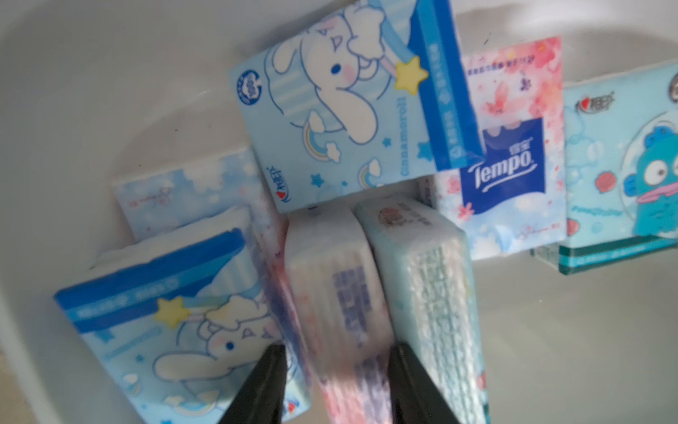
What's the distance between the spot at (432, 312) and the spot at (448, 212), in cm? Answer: 3.7 centimetres
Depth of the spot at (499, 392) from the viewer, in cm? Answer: 13.0 centimetres
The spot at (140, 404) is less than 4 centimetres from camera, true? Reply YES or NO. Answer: NO
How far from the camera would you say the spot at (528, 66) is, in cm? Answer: 9.7 centimetres
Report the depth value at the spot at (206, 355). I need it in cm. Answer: 8.3 centimetres
